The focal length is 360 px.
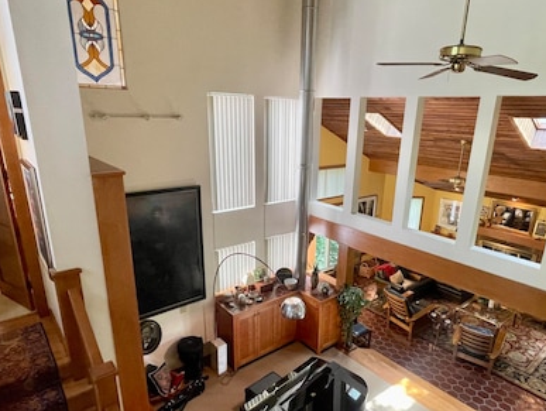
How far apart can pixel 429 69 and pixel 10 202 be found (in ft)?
16.1

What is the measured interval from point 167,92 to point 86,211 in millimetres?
2625

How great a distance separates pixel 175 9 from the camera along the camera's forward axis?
4.94 m

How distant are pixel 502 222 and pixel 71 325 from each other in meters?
10.2

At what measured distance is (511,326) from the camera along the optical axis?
753 centimetres

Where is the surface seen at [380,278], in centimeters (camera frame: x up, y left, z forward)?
(-194, -281, 916)

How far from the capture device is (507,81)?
12.8 feet

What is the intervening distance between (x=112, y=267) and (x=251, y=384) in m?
3.23

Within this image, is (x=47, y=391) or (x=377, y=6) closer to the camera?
(x=47, y=391)

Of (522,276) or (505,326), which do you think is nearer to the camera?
(522,276)

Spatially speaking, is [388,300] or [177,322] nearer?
[177,322]

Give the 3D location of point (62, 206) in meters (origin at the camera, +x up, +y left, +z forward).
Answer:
(-0.03, 1.55, 2.82)

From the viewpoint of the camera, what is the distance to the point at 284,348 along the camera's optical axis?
6.51 meters

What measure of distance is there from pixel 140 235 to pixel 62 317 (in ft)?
7.28

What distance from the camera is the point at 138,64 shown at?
4.80m

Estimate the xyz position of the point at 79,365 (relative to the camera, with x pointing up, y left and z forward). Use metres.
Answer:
(-1.35, 1.60, 3.06)

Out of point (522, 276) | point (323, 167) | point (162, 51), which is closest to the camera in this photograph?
point (522, 276)

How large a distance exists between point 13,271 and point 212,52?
364 centimetres

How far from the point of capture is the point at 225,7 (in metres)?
5.31

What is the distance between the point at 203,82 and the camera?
5304mm

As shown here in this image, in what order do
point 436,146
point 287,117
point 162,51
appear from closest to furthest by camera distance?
point 162,51 < point 287,117 < point 436,146

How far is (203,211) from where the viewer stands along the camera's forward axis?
5.65 metres

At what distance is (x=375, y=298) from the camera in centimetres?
845
